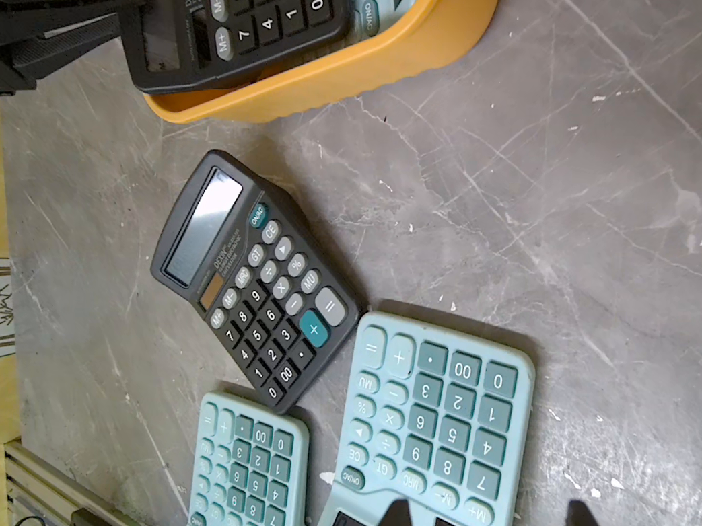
Distance from camera to the surface at (x=327, y=305) minus distance to the surface at (x=427, y=410): what is it (mm)?
55
Quick one: depth of the surface at (x=229, y=192) (mm)?
348
How far does the surface at (x=344, y=36) lie from the point of view of this shot (mm)?
266
Need depth of the surface at (x=520, y=84) from the camera. (Unit: mm)
230
Is it the surface at (x=487, y=327) or the surface at (x=321, y=146) that's closer to the camera?
surface at (x=487, y=327)
what is distance between the surface at (x=427, y=410) and the surface at (x=321, y=146)
(Unit: mm)
183
